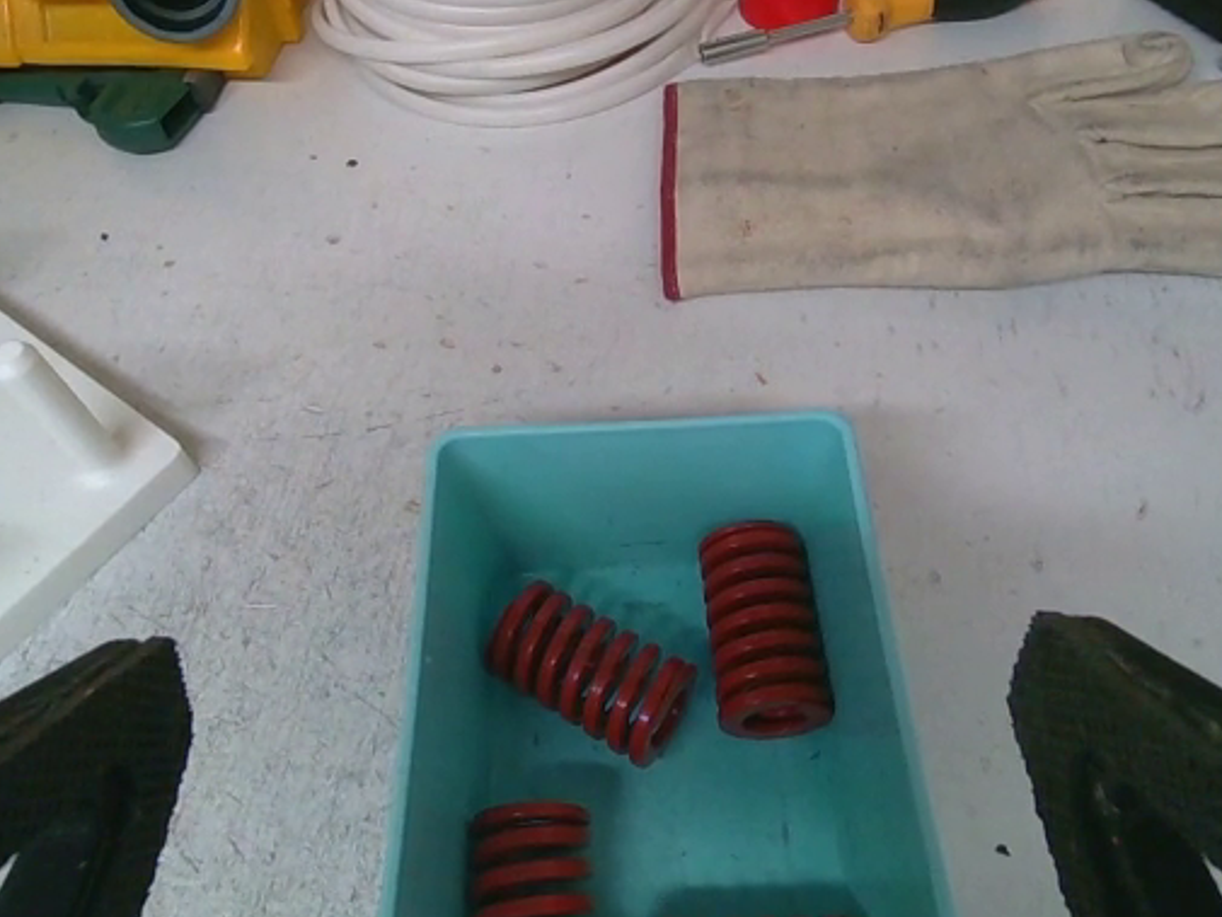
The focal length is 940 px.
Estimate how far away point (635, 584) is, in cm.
28.6
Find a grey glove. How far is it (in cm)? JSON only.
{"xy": [1068, 160], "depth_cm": 35.4}
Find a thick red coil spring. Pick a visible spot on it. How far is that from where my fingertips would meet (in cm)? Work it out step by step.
Where the fingertips would meet: pixel (582, 673), depth ≈ 9.6 cm
Thick red coil spring: pixel (557, 649), depth ≈ 24.7 cm
Forward = object depth - fingertip depth = 24.7 - 9.6 = 15.1 cm
Right of the fingertips ≈ -0.5 cm
Down from the fingertips ≈ 4.6 cm
Distance = √(forward² + right² + down²) = √(15.1² + (-0.5)² + 4.6²) = 15.8 cm
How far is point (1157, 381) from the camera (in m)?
0.319
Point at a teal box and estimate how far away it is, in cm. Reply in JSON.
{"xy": [804, 826], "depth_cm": 24.1}
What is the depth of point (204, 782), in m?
0.259
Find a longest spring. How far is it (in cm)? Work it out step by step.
Pixel: (528, 874)
Edge pixels: (473, 867), (589, 867)
Size in the image = 589 - 473 = 116 px
Actual size ≈ 2.8 cm
Distance from the camera = focal length · actual size / size in the image = 940 · 2.8 / 116 = 22.7 cm
